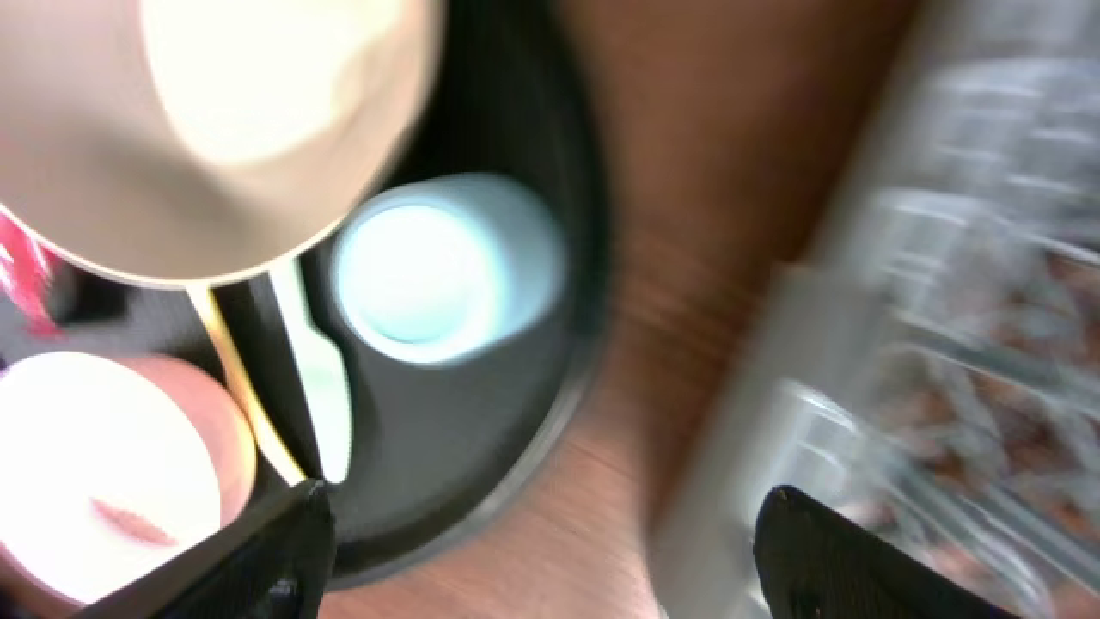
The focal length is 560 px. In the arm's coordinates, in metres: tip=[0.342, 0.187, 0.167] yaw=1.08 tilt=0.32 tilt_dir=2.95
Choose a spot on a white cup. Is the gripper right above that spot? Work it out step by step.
White cup: at (449, 260)
Spot straight below the gripper: (581, 343)
Error right in the picture ≈ -0.037 m
Error up in the picture ≈ 0.040 m
Picture right, in the arm's axes = (cos(yaw), sin(yaw)) = (cos(1.08), sin(1.08)) = (0.471, 0.882)
Picture up, in the arm's axes = (-sin(yaw), cos(yaw)) = (-0.882, 0.471)
Move = error right × picture right + error up × picture up = -0.037 × (0.471, 0.882) + 0.040 × (-0.882, 0.471) = (-0.053, -0.014) m
New position = tip + move = (0.342, 0.187) + (-0.053, -0.014) = (0.289, 0.173) m
Distance to move = √((-0.053)² + (-0.014)²) = 0.055 m
Lined up (within 0.02 m)? 0.055 ≥ 0.02, so no
